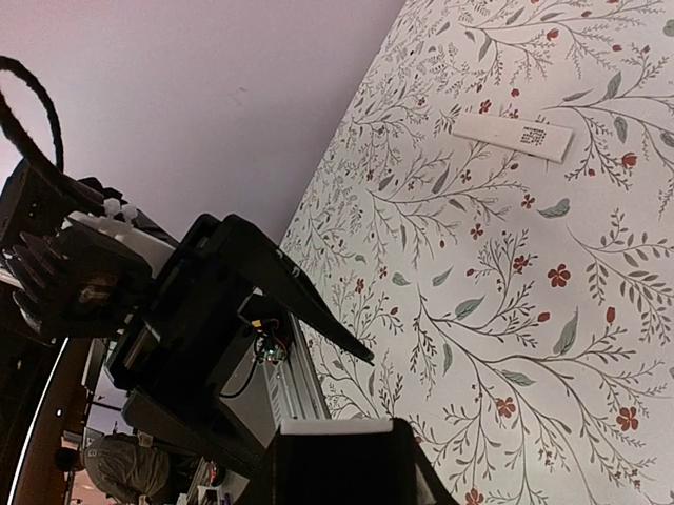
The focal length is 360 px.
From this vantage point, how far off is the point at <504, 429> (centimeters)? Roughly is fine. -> 21cm
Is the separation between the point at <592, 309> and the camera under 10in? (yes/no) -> yes
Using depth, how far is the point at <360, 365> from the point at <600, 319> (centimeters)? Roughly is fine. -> 26cm
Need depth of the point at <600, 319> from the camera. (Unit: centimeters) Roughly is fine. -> 17cm
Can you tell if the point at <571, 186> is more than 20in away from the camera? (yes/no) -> no
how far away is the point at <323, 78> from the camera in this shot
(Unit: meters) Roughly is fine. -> 0.67m
